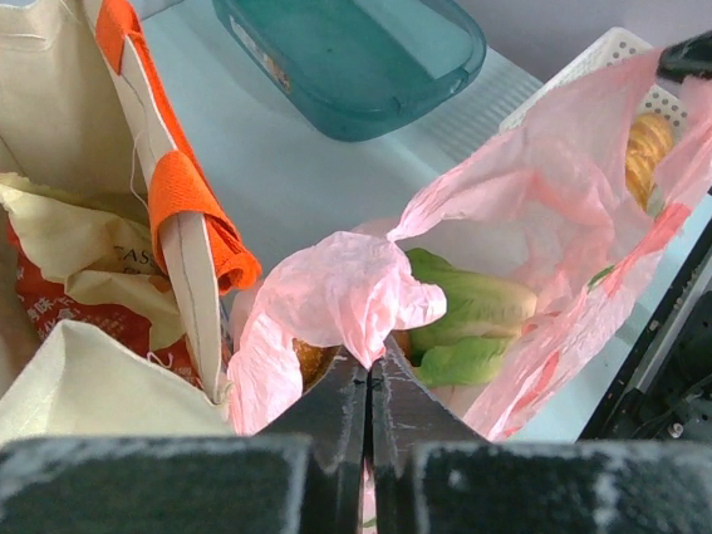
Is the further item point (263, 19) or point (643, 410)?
point (263, 19)

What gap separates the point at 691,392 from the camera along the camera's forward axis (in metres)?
0.510

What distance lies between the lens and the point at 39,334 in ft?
1.354

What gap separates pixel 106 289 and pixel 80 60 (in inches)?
6.26

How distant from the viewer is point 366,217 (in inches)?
23.26

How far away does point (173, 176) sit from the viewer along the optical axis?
284 millimetres

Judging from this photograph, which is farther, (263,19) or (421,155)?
(263,19)

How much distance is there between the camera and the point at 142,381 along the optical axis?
231 mm

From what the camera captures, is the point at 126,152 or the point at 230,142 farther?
the point at 230,142

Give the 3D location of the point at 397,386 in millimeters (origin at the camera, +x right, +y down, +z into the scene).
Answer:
(8, 23, 102)

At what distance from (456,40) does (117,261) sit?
19.31 inches

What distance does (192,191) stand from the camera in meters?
0.278

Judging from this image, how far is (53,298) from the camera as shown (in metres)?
0.406

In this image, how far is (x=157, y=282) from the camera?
39.0 cm

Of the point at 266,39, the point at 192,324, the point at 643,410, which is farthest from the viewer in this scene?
the point at 266,39

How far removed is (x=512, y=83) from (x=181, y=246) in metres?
0.592

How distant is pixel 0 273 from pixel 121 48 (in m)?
0.202

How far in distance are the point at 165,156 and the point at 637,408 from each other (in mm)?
480

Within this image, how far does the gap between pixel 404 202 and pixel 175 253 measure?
349 millimetres

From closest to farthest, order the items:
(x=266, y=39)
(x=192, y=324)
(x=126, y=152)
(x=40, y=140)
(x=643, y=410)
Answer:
(x=192, y=324)
(x=40, y=140)
(x=126, y=152)
(x=643, y=410)
(x=266, y=39)

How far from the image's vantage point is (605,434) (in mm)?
503

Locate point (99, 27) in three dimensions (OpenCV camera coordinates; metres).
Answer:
(-0.163, -0.153, 0.351)

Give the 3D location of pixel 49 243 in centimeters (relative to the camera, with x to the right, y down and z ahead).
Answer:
(-20.3, -1.6, 36.6)
